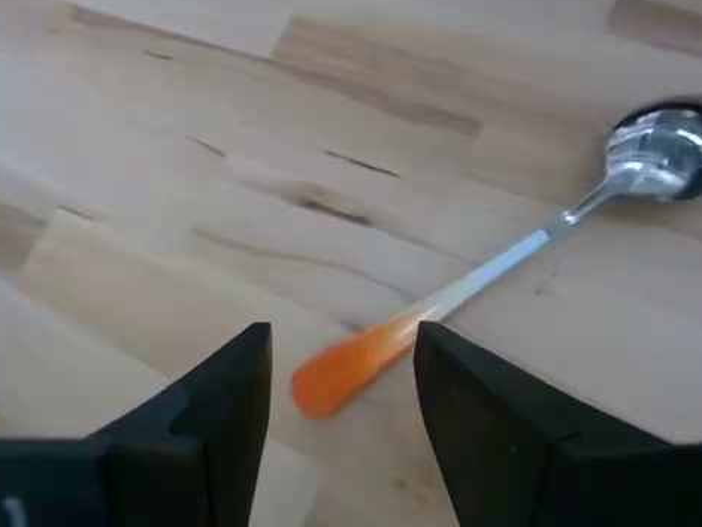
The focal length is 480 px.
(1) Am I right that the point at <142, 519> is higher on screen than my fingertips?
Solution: no
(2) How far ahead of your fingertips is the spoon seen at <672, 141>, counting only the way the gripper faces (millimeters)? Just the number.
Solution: 59
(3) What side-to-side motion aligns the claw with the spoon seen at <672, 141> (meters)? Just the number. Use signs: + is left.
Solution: -0.107
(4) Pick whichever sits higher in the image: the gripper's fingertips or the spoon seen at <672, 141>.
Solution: the spoon seen at <672, 141>
